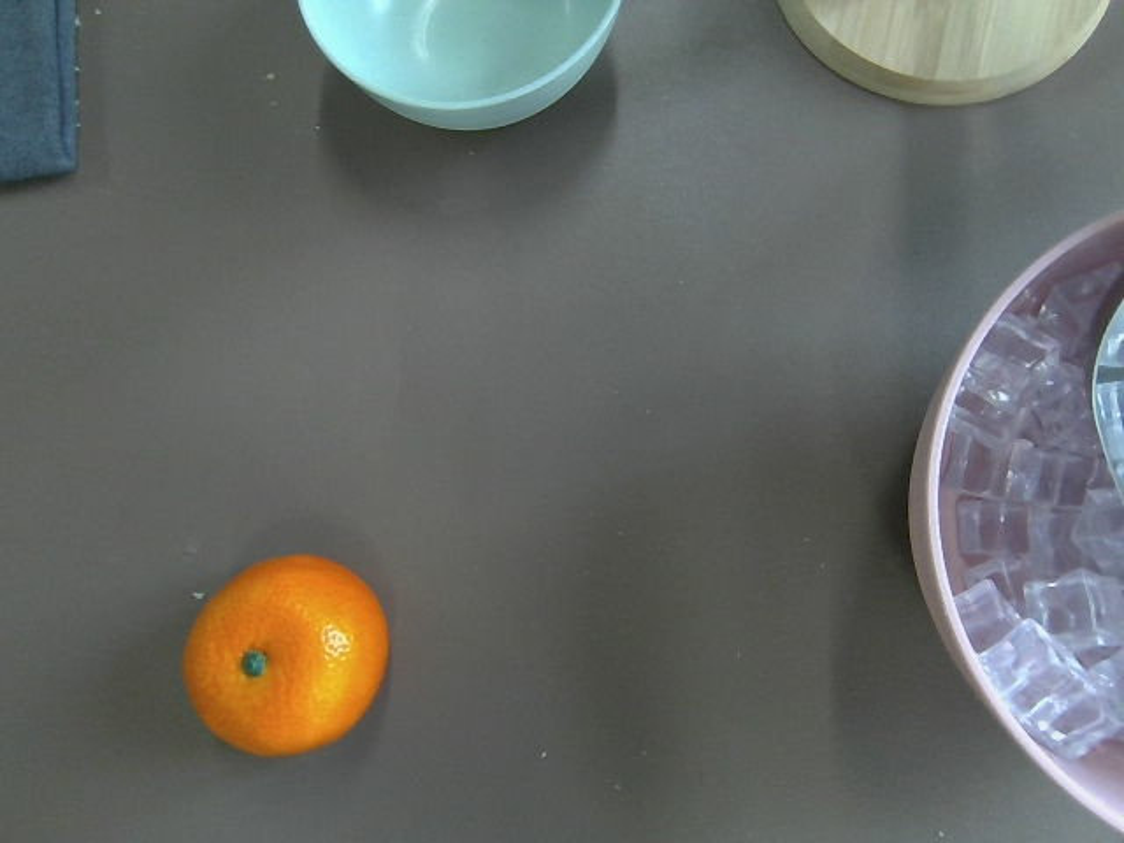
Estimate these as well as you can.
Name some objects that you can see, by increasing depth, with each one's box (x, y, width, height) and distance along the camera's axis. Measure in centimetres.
pink bowl: [910, 213, 214, 619]; 25.5 cm
clear ice cube: [980, 620, 140, 139]; 25.8 cm
clear ice cube: [1024, 569, 100, 88]; 27.0 cm
clear ice cube: [954, 580, 66, 72]; 27.0 cm
clear ice cube: [980, 313, 81, 59]; 27.3 cm
clear ice cube: [954, 351, 79, 90]; 28.0 cm
clear ice cube: [1036, 263, 86, 95]; 28.5 cm
clear ice cube: [1027, 508, 58, 72]; 28.8 cm
clear ice cube: [964, 555, 77, 56]; 29.1 cm
clear ice cube: [1019, 364, 84, 93]; 29.2 cm
clear ice cube: [1005, 439, 91, 67]; 29.5 cm
clear ice cube: [941, 414, 71, 81]; 30.0 cm
clear ice cube: [957, 499, 72, 56]; 30.4 cm
round wooden board: [778, 0, 330, 105]; 34.5 cm
light blue bowl: [300, 0, 322, 130]; 37.0 cm
blue cloth: [0, 0, 77, 181]; 38.0 cm

